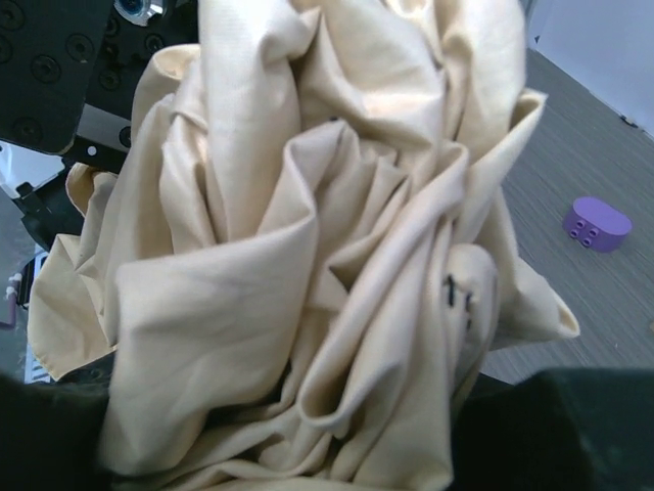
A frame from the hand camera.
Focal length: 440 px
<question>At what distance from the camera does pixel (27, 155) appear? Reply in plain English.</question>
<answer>Somewhere near 37.6 cm.</answer>
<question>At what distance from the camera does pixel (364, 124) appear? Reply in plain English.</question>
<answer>Somewhere near 7.3 cm.</answer>
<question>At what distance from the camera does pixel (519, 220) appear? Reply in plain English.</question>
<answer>Somewhere near 55.6 cm.</answer>
